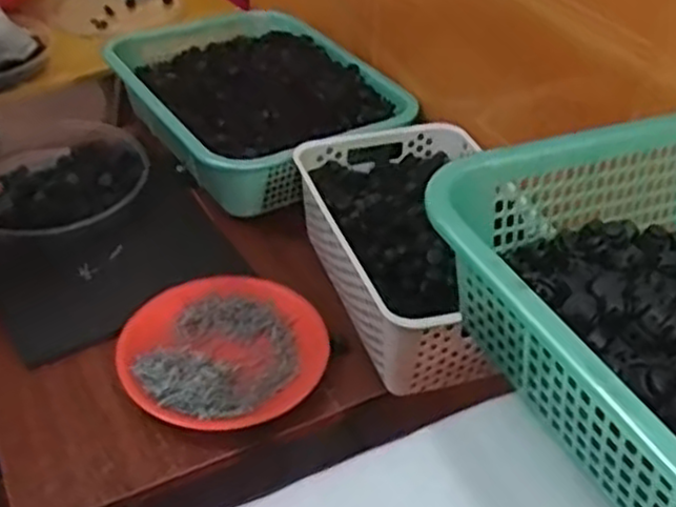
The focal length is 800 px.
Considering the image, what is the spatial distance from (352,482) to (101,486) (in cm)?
31.1

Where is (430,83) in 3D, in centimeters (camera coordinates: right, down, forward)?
(12.9, -23.7, 111.3)

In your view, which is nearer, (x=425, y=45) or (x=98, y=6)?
(x=425, y=45)

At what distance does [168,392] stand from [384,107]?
1.612ft

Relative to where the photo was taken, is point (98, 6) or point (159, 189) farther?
point (98, 6)

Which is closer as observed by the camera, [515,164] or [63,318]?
[515,164]

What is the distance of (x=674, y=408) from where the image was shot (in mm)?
374

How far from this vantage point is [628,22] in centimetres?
70.9

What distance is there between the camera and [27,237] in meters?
0.86

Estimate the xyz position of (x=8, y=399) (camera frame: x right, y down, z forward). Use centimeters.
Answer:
(-30.1, 13.3, 73.9)

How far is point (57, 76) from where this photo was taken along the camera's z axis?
1.17 meters

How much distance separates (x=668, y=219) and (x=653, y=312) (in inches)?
6.96

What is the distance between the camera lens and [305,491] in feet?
1.37

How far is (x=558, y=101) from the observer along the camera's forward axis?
953 millimetres

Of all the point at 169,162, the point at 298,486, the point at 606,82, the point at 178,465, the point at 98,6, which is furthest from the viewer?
the point at 98,6

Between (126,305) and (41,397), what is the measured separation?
15.7cm

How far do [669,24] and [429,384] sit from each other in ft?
1.24

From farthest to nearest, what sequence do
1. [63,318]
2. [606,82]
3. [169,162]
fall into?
[169,162] > [606,82] > [63,318]

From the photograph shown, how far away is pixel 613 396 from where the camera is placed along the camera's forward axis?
1.149 feet

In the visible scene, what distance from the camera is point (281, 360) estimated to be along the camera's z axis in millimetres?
772

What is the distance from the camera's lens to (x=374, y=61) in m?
1.11

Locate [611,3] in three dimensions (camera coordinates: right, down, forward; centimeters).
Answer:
(24.6, -22.5, 71.6)

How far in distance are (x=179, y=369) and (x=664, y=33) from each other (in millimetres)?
525
